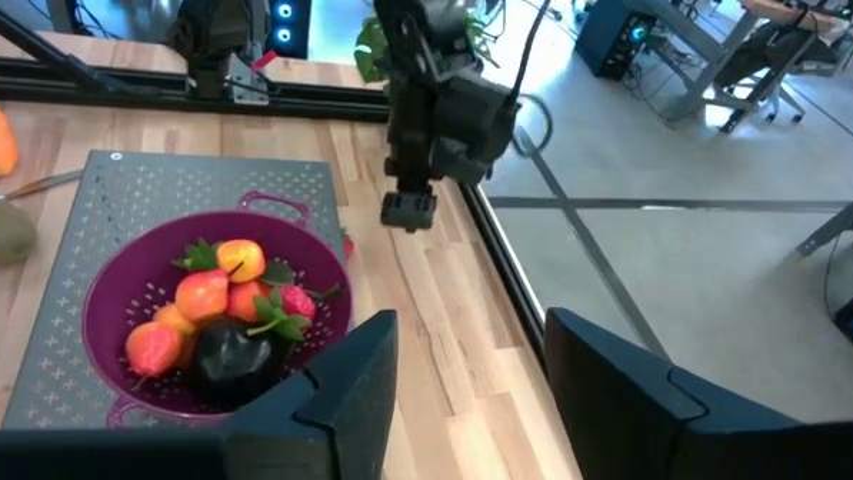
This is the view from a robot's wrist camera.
### Pulling the orange-red fruit near (242,259) to centre it in the picture: is the trailing edge its left or right side?
left

### Swiping the purple colander toward the gripper: left or right, from the camera's view?
right

### If the red strawberry near (299,305) is towed to the right on screen, is it being pulled toward the purple colander?
no

### If this photo were mirrored side-to-side, on which side of centre would the orange-red fruit near (242,259) be: right or left?
right

